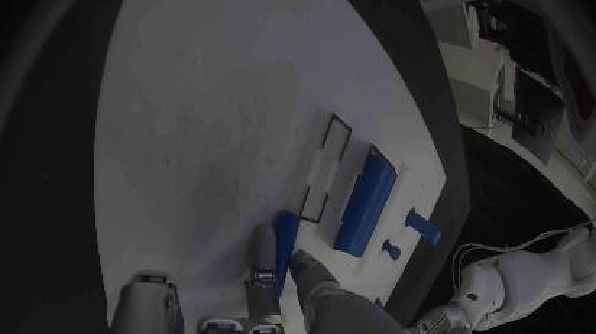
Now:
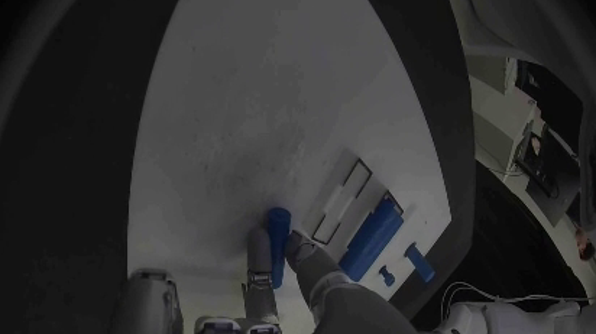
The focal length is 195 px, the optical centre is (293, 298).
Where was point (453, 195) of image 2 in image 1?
[444, 150]
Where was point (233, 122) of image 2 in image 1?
[189, 108]
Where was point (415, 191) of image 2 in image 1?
[404, 149]
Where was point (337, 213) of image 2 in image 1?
[323, 183]
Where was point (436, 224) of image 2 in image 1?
[432, 185]
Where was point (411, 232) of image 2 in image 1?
[408, 195]
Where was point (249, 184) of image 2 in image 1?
[219, 171]
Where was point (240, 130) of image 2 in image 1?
[199, 115]
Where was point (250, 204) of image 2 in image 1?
[225, 194]
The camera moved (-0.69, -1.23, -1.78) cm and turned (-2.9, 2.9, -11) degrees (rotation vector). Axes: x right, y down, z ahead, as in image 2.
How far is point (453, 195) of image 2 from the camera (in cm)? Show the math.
Match in image 1: (444, 150)
Lens distortion: too large to triangulate
Estimated depth ~ 22.0 cm
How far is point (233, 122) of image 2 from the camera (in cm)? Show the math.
Match in image 1: (189, 108)
Lens distortion: too large to triangulate
Estimated depth ~ 7.7 cm
